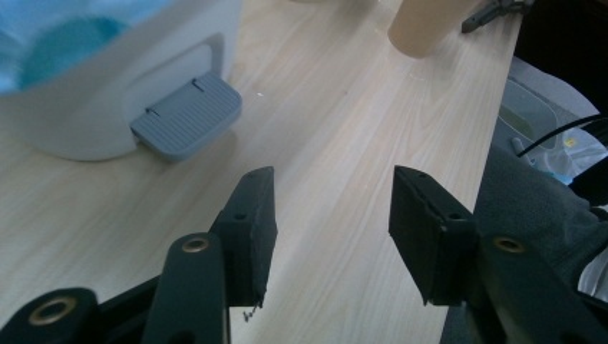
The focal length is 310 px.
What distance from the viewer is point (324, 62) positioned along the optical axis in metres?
0.30

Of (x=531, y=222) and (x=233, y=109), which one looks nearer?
(x=233, y=109)

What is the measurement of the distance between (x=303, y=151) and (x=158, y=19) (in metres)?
0.14

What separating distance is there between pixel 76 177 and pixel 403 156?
0.24 meters

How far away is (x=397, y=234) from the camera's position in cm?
10.1

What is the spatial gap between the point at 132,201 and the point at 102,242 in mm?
29

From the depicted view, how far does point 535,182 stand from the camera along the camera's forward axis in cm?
38.0

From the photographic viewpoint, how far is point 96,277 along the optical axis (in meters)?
0.17

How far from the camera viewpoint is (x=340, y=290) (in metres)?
0.21

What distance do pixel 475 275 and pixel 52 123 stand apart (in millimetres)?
197

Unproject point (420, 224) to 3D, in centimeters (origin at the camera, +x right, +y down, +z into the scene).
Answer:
(3.1, 1.4, 8.3)

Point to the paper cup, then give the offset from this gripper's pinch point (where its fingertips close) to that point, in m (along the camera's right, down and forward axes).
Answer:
[430, 25], offset (0.113, -0.150, 0.186)

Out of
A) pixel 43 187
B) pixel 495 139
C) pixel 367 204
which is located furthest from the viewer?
pixel 495 139

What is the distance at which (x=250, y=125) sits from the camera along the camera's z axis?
24.5cm

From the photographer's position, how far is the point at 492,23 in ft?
1.36

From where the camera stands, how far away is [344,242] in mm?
225

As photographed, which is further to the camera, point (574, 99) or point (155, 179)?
point (574, 99)

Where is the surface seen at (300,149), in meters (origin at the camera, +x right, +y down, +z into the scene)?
(-0.003, -0.018, 0.248)
